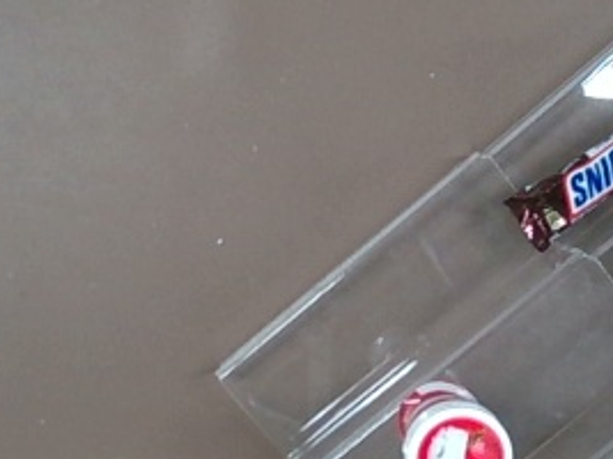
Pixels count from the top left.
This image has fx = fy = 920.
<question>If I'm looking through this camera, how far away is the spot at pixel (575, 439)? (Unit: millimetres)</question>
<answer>589 millimetres</answer>
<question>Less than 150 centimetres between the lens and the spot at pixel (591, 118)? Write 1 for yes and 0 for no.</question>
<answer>1</answer>
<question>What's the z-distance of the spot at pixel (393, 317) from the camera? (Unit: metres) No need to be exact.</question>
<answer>0.60 metres</answer>
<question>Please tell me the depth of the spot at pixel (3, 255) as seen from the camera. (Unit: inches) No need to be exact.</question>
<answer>24 inches</answer>
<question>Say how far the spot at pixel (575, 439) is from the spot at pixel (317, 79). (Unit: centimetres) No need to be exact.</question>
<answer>29 centimetres</answer>
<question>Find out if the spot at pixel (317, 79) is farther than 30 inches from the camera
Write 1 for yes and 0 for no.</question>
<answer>0</answer>
